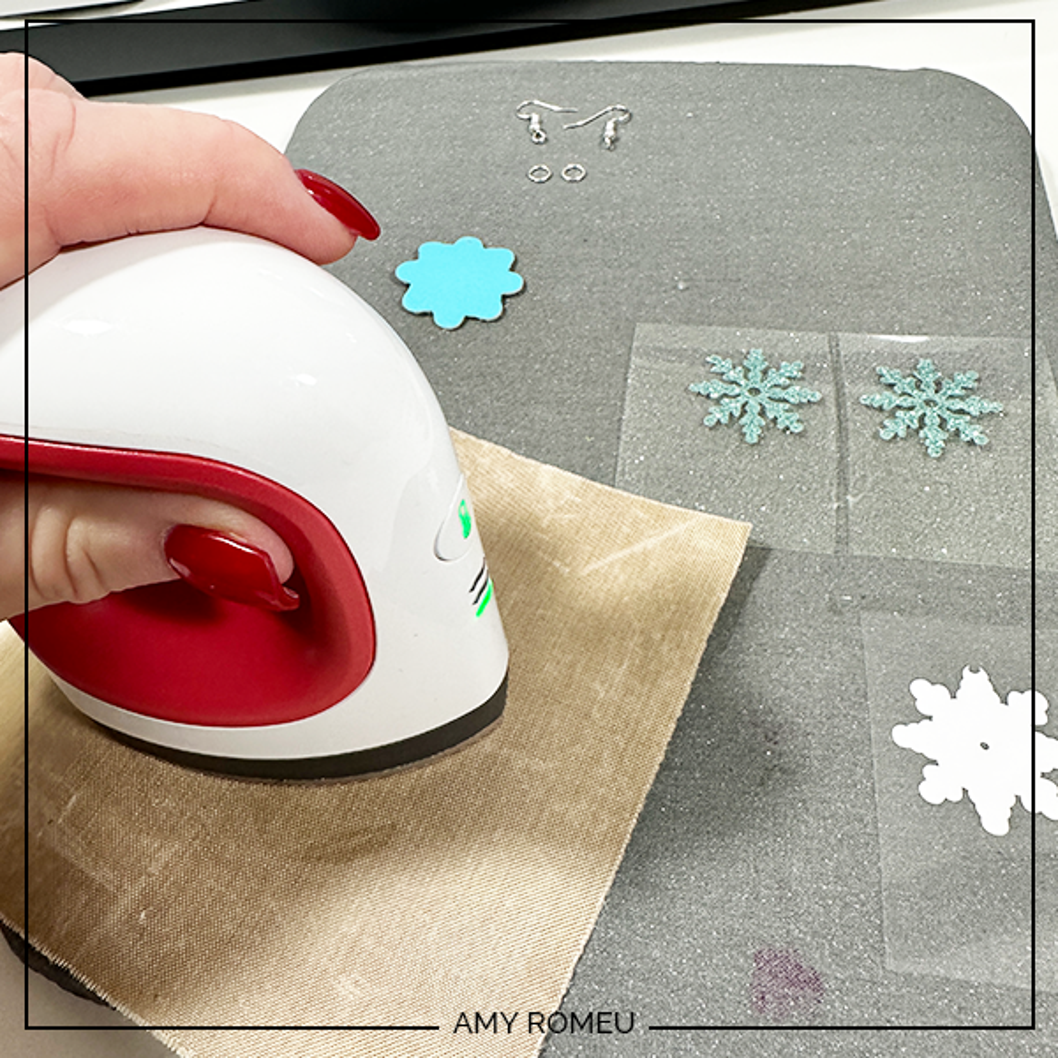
Checking: how far is the control button on heat press at <455, 526> from my camera right now? Tell me briefly. Answer: 0.303 m or so.
Ranking the teal glitter snowflake at <931, 406> and the spot at <290, 367> by distance from the camera, which comes out farther? Tell me briefly. Answer: I'd go with the teal glitter snowflake at <931, 406>.
what's the real distance the control button on heat press at <455, 526> to the teal glitter snowflake at <931, 406>
Tell me briefly. Answer: It comes to 0.153 m.
How far away does the spot at <64, 170> sit from the point where this was shot? Tell me briefly. Answer: The depth is 0.268 m.
